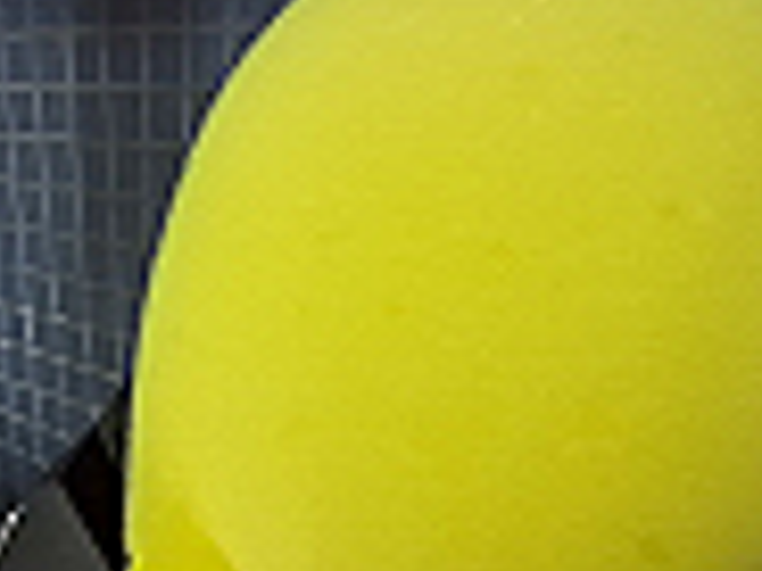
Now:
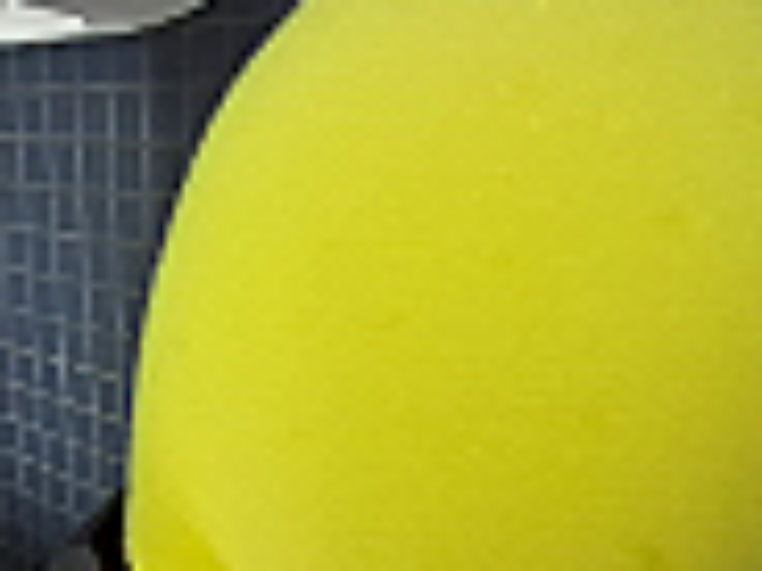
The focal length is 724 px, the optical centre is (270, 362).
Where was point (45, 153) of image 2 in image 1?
[4, 102]
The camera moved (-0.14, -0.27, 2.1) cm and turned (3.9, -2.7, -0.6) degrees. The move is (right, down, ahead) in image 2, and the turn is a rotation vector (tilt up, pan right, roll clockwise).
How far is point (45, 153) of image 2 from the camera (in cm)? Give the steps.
In image 1: (4, 102)
Lens distortion: small
With the camera's turn undone = (4, 102) rotated by (-3.9, 2.7, 0.6) degrees = (50, 158)
Disparity in x = 50 - 45 = 5 px, too small to triangulate
Depth by eye ~ 82.0 cm
